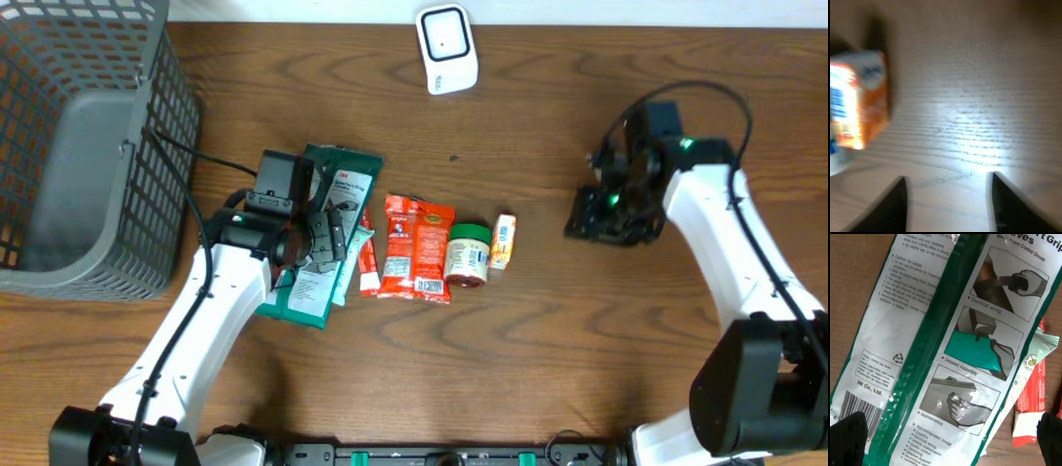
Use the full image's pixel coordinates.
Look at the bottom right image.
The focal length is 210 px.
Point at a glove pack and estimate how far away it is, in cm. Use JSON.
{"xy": [981, 344], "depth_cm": 14.9}
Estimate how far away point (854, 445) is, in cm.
8.7
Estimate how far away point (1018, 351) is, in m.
0.152
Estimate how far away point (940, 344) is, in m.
0.152
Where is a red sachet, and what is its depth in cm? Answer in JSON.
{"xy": [1030, 408], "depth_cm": 18.7}
